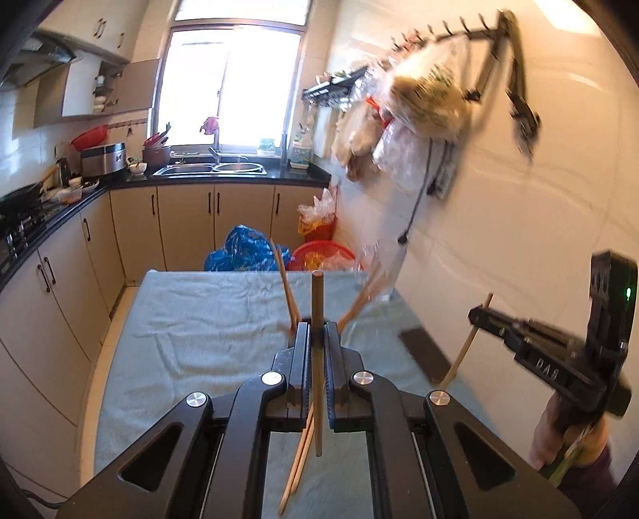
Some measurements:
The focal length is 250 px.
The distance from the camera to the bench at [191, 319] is 46 centimeters.
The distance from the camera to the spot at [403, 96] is 49 centimeters.
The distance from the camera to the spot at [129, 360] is 33 centimeters.
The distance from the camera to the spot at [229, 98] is 151 centimeters.
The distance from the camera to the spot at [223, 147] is 170 centimeters.
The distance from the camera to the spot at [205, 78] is 135 centimeters.
